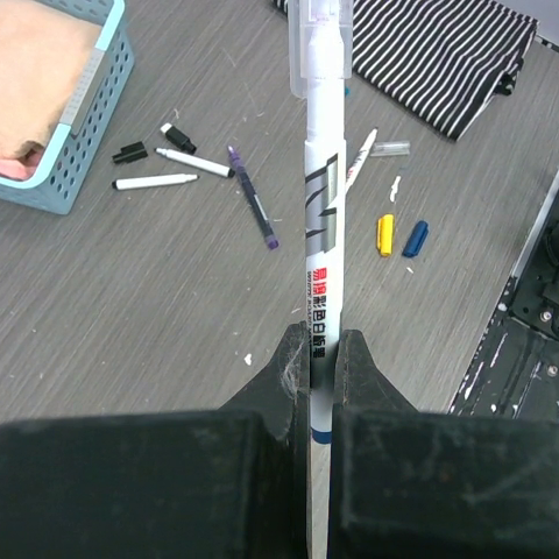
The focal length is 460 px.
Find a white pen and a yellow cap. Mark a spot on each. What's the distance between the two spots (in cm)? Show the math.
White pen: pixel (225, 171), depth ≈ 46.5 cm
Yellow cap: pixel (386, 226), depth ≈ 46.7 cm
Offset in the image plane ≈ 17.3 cm
Depth offset = 46.7 - 46.5 = 0.2 cm
Total distance = sqrt(offset in the image plane^2 + depth offset^2) = sqrt(17.3^2 + 0.2^2) = 17.3 cm
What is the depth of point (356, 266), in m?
0.463
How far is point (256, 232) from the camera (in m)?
0.461
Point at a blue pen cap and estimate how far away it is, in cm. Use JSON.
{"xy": [419, 233], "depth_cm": 47.2}
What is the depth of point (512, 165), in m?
0.515
